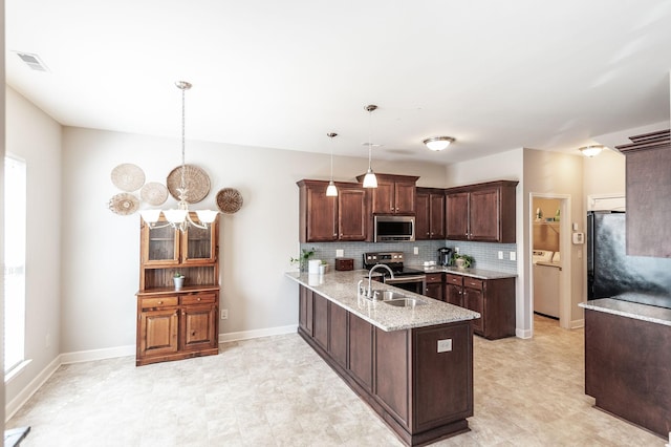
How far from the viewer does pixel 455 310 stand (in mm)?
2760

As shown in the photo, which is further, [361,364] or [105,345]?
[105,345]

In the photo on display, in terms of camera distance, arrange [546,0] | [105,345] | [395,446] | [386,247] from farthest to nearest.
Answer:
1. [386,247]
2. [105,345]
3. [395,446]
4. [546,0]

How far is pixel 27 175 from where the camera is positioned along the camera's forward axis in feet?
10.3

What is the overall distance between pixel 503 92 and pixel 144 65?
2.87 metres

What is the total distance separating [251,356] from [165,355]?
3.20 ft

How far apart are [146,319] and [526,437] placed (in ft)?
12.7

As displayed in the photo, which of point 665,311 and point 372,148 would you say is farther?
point 372,148

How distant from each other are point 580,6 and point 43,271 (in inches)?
193

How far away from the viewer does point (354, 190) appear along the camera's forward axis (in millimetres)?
5070

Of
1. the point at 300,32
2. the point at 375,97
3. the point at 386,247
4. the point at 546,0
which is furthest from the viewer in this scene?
the point at 386,247

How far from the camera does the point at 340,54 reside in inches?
88.7

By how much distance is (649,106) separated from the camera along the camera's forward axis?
314 centimetres

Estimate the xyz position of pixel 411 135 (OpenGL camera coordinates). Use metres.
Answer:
(0.95, 1.09, -4.19)

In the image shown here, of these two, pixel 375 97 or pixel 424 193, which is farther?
pixel 424 193

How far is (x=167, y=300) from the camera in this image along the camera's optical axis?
3926 mm

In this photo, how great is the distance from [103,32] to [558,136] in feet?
15.5

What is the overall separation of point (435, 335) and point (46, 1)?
10.2ft

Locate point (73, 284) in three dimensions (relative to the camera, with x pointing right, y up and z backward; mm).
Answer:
(-3078, -722, -3953)

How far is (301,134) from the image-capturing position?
166 inches

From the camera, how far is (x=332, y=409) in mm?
2902

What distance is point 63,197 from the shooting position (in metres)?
3.91

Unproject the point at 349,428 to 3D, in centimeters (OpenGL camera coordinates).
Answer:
(11, -161, -263)
